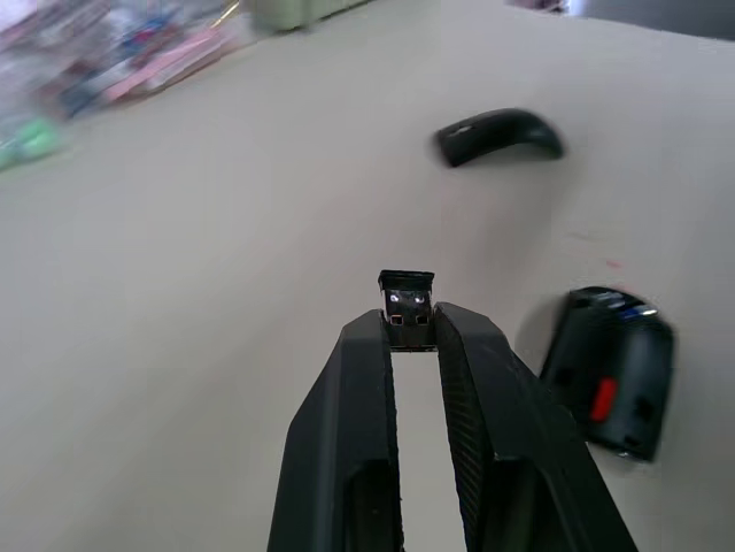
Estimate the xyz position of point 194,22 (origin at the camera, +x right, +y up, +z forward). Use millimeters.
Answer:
(-207, 301, 525)

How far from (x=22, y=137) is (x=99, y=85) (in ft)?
0.34

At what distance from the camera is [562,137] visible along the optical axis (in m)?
0.40

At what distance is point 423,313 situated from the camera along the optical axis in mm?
104

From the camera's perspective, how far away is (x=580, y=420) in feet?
0.68

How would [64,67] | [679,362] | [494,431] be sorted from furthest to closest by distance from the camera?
[64,67] → [679,362] → [494,431]

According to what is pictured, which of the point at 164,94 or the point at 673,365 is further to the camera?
the point at 164,94

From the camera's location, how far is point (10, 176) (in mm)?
387

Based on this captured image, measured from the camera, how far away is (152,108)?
46.1cm

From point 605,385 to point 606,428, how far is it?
1.9 centimetres

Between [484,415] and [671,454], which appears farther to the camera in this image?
[671,454]

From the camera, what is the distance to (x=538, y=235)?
1.031 feet

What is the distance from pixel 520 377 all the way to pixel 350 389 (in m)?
0.03

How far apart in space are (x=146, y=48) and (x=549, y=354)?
0.52m

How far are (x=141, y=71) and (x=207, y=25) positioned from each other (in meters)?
0.11

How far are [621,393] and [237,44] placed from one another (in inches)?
22.23

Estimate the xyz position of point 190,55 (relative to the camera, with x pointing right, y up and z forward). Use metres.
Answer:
(-0.203, 0.250, 0.502)

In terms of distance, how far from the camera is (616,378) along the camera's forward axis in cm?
21.1

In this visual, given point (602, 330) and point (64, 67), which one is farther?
point (64, 67)

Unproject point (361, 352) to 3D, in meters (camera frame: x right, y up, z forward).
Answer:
(-0.002, -0.012, 0.077)

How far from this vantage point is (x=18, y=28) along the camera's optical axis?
46.2 cm

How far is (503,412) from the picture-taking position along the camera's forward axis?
0.208 ft

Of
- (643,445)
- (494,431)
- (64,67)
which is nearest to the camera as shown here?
(494,431)
